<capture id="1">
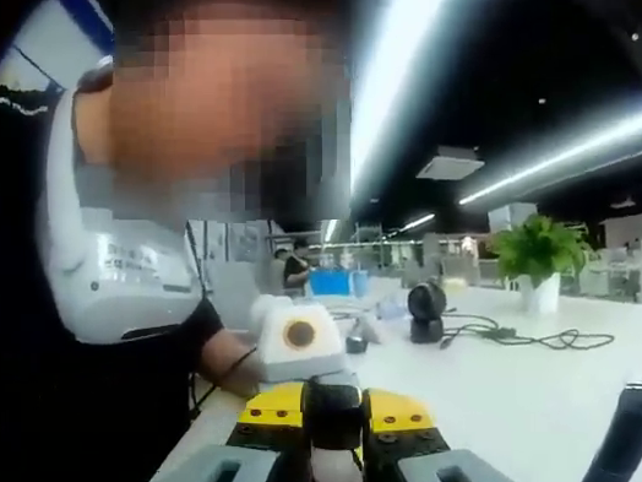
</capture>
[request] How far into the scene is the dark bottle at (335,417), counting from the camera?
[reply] The dark bottle at (335,417) sits about 0.08 meters away.
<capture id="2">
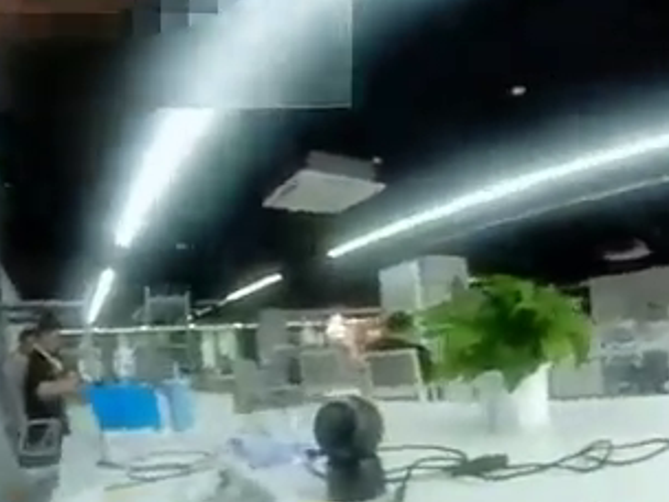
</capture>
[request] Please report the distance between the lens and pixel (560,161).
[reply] Maybe 3.75 meters.
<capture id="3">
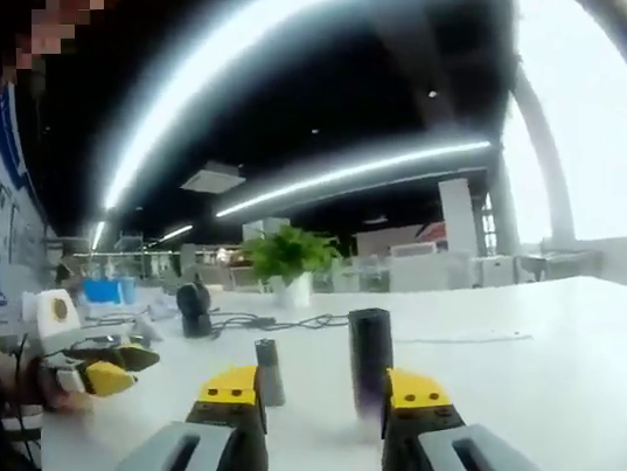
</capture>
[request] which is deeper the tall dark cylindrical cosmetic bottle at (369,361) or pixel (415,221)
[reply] It's pixel (415,221).
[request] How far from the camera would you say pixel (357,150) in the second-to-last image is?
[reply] Looks like 3.88 meters.
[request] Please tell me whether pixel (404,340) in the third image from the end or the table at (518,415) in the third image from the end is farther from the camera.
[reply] Pixel (404,340) in the third image from the end is the farther one.
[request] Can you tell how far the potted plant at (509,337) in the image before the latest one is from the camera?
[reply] Its depth is about 0.81 meters.
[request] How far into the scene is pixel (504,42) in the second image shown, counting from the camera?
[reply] 2.54 meters.
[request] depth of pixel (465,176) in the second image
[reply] Around 4.23 meters.
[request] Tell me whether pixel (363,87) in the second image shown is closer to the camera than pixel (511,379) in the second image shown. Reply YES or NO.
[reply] NO.
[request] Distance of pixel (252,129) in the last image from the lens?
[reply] It's 3.07 meters away.
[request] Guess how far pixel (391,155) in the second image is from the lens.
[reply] About 3.91 meters from the camera.
